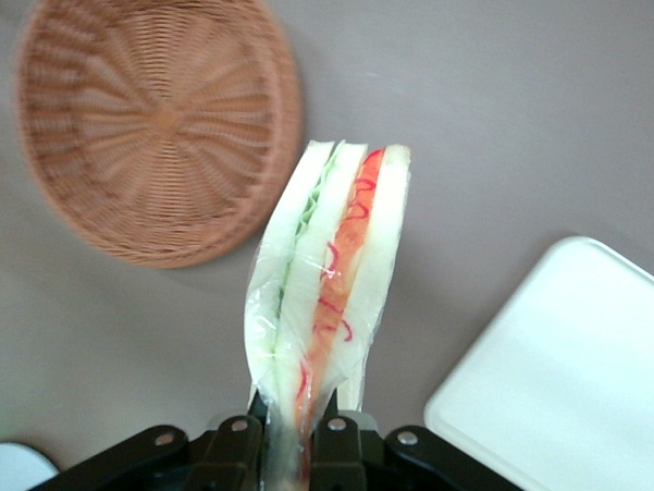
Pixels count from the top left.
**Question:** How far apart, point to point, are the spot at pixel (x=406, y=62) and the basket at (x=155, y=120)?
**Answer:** 26.2 cm

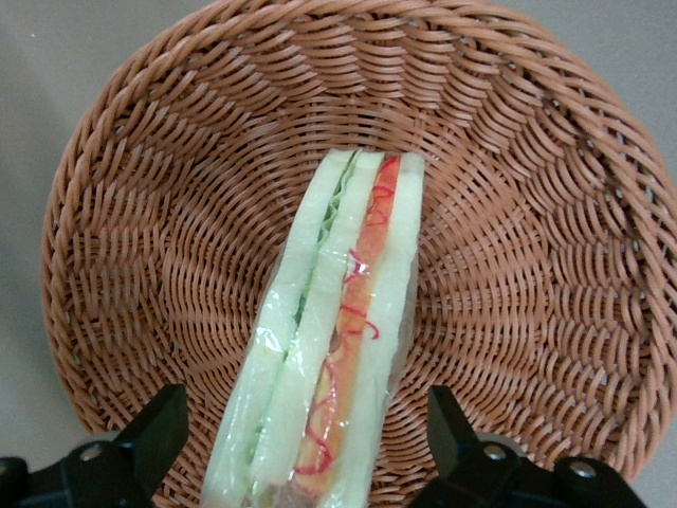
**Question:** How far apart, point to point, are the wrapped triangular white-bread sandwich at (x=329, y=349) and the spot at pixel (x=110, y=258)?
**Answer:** 14.6 cm

